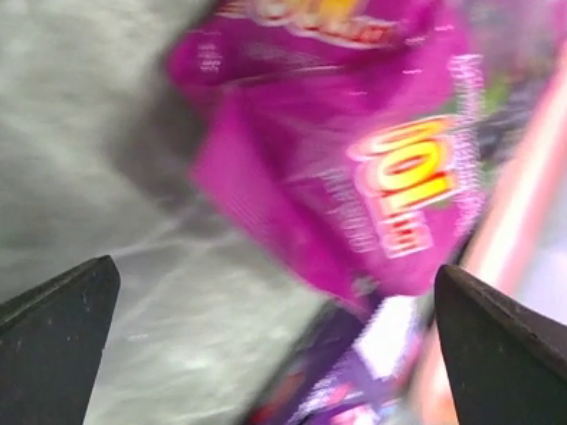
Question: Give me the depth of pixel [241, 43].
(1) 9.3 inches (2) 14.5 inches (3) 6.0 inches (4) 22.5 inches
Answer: 3

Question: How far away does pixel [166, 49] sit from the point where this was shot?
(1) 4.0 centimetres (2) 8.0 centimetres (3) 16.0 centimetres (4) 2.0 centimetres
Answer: 3

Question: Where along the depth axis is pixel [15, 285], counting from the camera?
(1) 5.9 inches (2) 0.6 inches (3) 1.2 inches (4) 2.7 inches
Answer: 1

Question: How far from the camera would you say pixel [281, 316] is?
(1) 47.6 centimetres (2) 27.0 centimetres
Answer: 2

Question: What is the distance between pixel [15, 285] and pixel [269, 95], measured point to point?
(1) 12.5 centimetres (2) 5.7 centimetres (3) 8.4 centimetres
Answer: 3

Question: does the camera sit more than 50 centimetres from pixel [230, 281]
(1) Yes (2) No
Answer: 2

